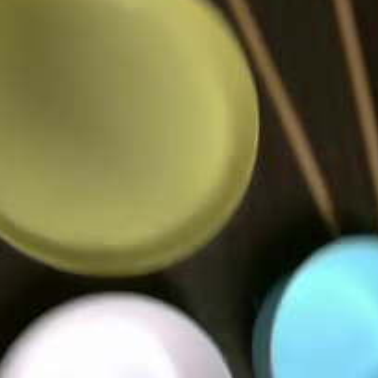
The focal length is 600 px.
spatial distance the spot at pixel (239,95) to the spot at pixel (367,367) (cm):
18.0
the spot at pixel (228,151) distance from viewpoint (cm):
36.3
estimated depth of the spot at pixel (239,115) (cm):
36.5
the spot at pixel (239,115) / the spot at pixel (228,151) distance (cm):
2.2
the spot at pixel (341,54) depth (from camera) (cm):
41.7
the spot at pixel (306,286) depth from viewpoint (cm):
36.4
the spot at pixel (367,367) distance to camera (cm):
37.1
